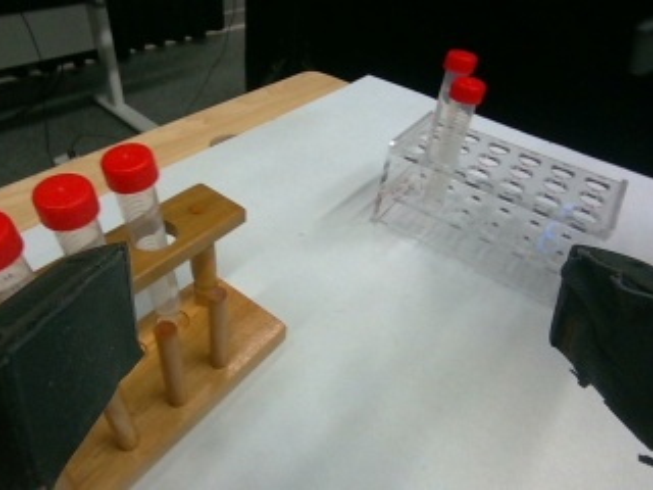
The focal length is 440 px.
Q1. how far is it the surface at column 9, row 139 to the surface at column 600, row 350
Measure in metres.
A1. roughly 1.86 metres

Q2. Where along the depth axis is the surface at column 600, row 350, counting from the camera, in metres?
A2. Maybe 0.08 metres.

Q3. What distance is the surface at column 9, row 139 from the camera at, in metres?
A3. Somewhere near 1.48 metres.

Q4. At what distance from the camera does the surface at column 17, row 125 appear, in metres?
A4. 1.56 metres, roughly.

Q5. At what distance from the camera does the surface at column 168, row 76 appear, in metres?
A5. Looks like 2.01 metres.

Q6. Straight-line distance, the surface at column 23, row 176 to the surface at column 17, row 125, in metres?
A6. Around 0.36 metres, point to point.

